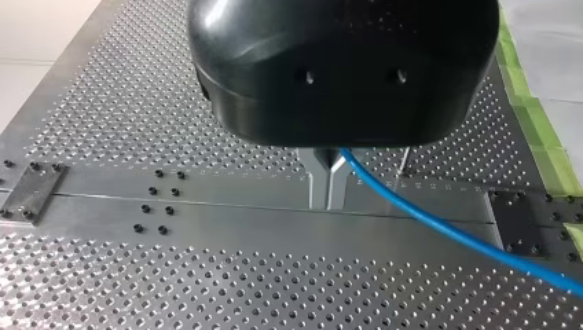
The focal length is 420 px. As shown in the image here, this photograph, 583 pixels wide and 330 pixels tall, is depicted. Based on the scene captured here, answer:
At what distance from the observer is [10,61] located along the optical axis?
78.6cm

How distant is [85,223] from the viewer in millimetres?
523

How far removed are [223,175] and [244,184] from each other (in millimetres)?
34

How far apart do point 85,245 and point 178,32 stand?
1.566ft

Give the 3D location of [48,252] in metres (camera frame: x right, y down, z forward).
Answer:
(-0.292, 0.088, 0.496)

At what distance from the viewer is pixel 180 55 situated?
2.499ft

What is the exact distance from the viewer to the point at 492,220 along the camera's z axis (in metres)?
0.536

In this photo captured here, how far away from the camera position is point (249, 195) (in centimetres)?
55.7

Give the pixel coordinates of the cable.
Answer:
(442, 227)

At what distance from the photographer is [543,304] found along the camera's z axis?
46.6 cm

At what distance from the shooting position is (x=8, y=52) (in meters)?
0.799

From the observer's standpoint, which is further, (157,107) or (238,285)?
(157,107)

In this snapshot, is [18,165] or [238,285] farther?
[18,165]

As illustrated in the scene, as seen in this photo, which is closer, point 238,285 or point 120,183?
point 238,285

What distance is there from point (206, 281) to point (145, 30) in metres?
0.559

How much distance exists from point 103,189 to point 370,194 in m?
0.357

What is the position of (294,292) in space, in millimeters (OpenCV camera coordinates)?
(-1, 128, 469)

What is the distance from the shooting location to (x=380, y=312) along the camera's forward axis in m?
0.455
